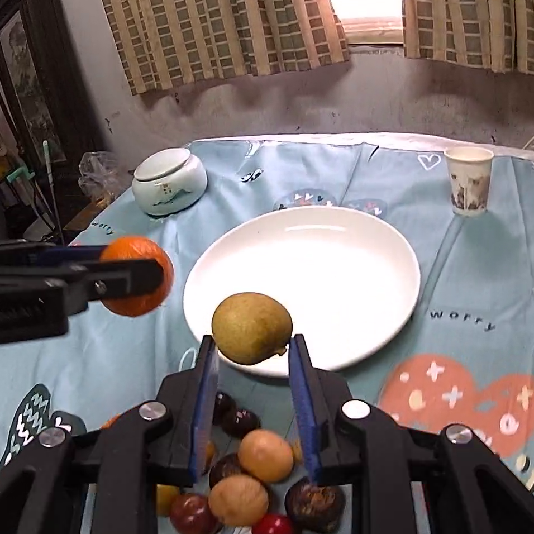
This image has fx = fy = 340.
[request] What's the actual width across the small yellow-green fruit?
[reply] 2.7 cm
